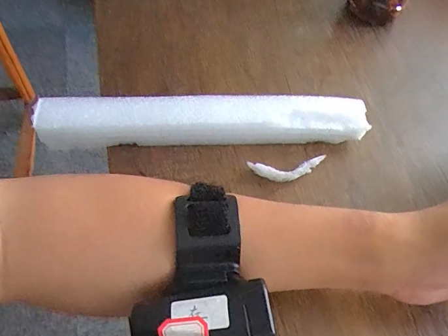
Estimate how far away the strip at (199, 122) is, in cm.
32.3
